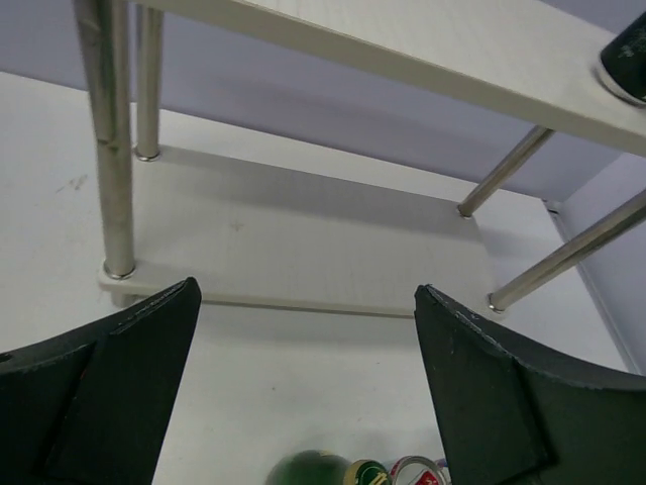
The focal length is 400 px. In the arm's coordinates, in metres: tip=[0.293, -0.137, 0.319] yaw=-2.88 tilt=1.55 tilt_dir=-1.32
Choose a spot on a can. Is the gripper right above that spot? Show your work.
Can: at (620, 68)
Where the gripper would land: (198, 446)
Error right in the image ≈ 0.210 m
Error up in the image ≈ 0.200 m
Image right, in the arm's axes = (cos(yaw), sin(yaw)) = (cos(-2.88), sin(-2.88)) = (-0.966, -0.259)
Image up, in the arm's axes = (-sin(yaw), cos(yaw)) = (0.259, -0.966)
Move = error right × image right + error up × image up = 0.210 × (-0.966, -0.259) + 0.200 × (0.259, -0.966) = (-0.151, -0.248) m
New position = tip + move = (0.293, -0.137) + (-0.151, -0.248) = (0.142, -0.385) m
Distance to move = √((-0.151)² + (-0.248)²) = 0.290 m
Lined up (within 0.02 m)? 0.290 ≥ 0.02, so no
